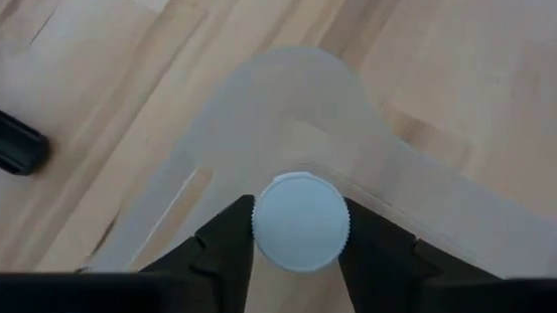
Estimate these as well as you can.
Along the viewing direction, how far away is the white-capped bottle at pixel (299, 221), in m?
Maybe 0.086 m.
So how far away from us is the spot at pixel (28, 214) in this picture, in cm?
Looks like 15.2 cm.
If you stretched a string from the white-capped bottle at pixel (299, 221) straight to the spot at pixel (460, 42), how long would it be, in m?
It's about 0.140 m.
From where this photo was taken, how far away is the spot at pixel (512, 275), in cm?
The camera is 13.8 cm from the spot at pixel (512, 275).
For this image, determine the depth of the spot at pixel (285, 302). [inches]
Its depth is about 5.5 in.
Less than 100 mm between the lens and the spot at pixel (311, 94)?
no
